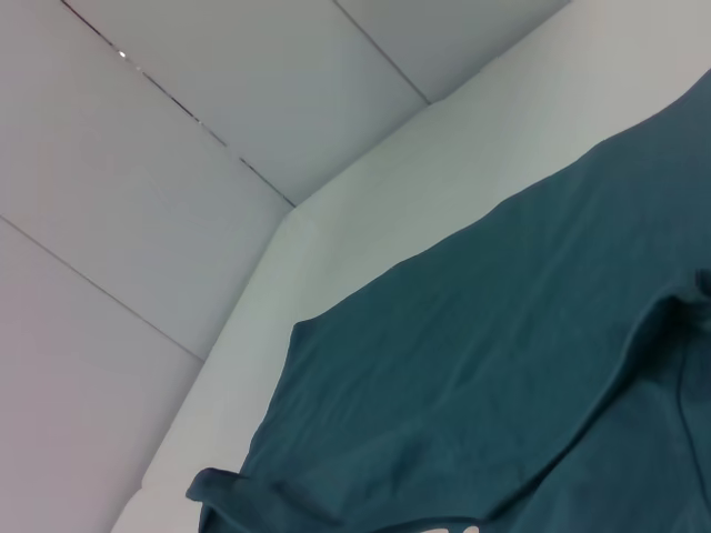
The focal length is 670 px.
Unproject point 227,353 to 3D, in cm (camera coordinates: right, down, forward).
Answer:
(-20.3, 12.7, 101.2)

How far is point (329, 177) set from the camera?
1.23 m

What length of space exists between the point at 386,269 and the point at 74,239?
0.51 meters

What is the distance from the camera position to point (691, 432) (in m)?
0.33

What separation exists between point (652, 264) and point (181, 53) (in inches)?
35.79

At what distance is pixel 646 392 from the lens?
36.6cm

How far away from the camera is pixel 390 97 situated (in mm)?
1072

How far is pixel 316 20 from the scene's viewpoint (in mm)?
1013

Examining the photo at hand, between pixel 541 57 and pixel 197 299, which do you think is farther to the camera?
pixel 197 299

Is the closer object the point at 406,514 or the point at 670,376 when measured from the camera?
the point at 670,376

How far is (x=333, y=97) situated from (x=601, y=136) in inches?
23.30

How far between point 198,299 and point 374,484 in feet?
2.23

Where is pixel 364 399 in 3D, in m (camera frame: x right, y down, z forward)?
(0.002, 0.116, 0.601)

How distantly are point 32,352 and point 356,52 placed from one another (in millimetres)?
629

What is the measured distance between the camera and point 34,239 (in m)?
0.96

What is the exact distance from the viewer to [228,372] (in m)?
0.95

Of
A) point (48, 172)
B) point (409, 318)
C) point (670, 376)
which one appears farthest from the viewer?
point (48, 172)

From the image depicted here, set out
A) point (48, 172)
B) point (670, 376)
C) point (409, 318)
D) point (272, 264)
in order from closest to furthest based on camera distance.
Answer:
point (670, 376) → point (409, 318) → point (48, 172) → point (272, 264)

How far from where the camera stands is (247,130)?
1.20 metres

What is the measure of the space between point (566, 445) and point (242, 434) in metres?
0.46

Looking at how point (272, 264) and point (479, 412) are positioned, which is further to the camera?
point (272, 264)

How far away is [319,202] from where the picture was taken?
119.0 cm

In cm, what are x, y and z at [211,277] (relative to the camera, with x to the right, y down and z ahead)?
(-25.7, 1.3, 114.6)
